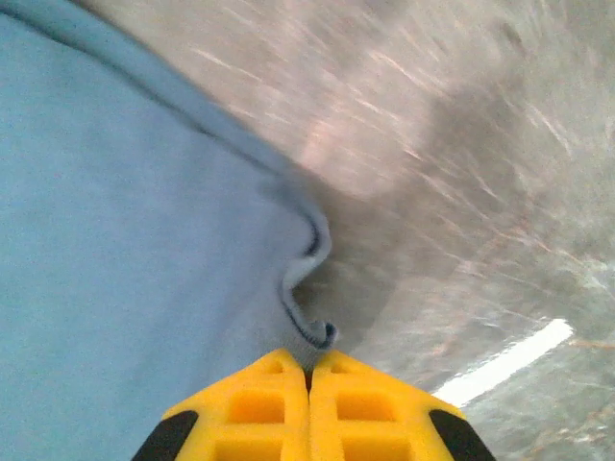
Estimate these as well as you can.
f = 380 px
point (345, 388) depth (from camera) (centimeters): 7.1
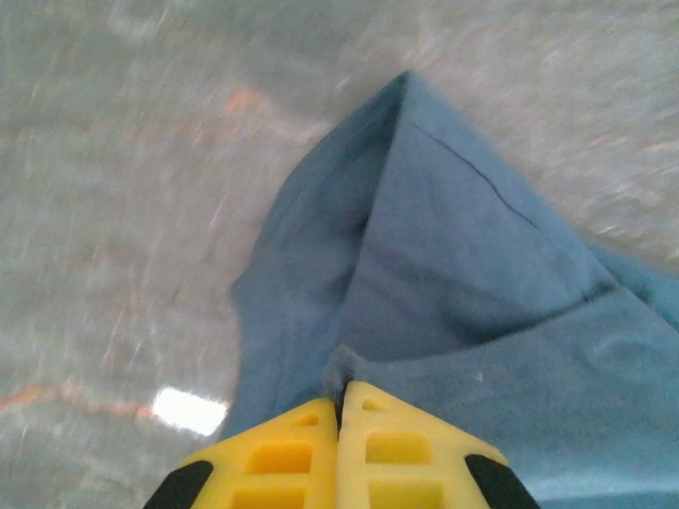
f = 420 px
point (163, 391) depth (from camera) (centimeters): 19.0
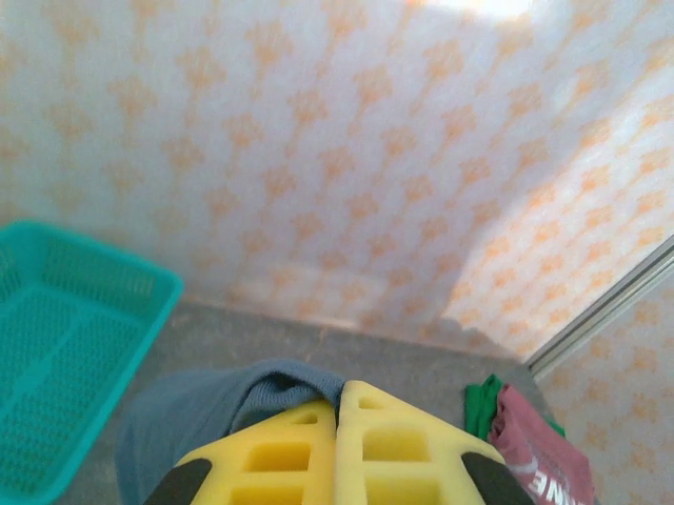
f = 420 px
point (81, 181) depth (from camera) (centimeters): 58.8
